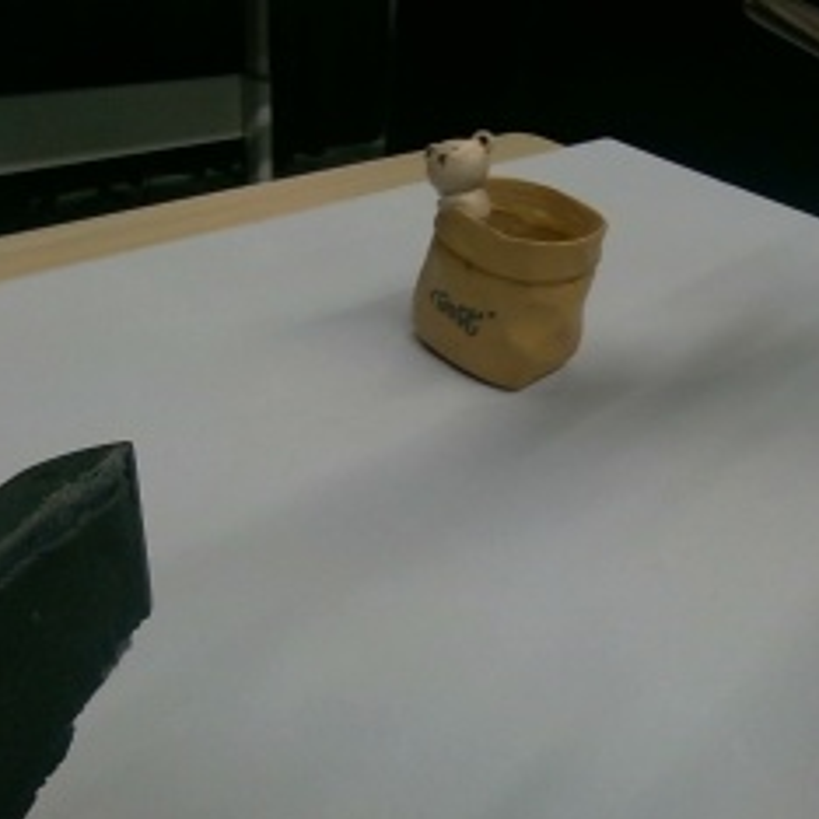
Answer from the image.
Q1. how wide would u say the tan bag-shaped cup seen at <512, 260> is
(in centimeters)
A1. I'd estimate 7.5 centimeters.

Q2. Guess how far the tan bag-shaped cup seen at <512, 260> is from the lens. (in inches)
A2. It's about 12.8 inches away.

